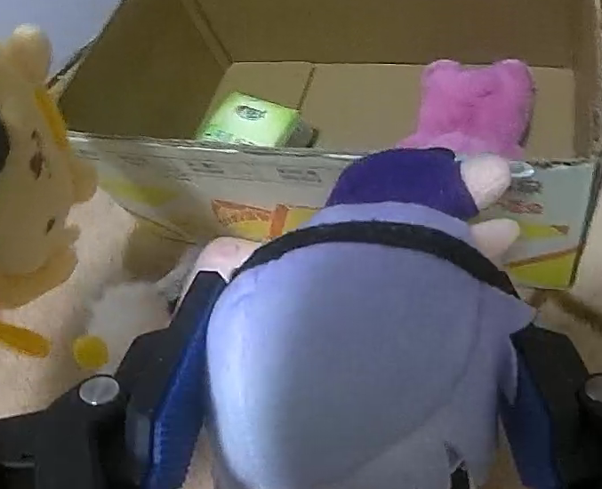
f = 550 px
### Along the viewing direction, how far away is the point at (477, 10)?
Approx. 266 millimeters.

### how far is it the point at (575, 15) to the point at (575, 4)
Approx. 6 millimeters.

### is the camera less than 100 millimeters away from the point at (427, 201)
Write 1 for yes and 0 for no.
0

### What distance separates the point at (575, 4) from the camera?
Approx. 232 millimeters.

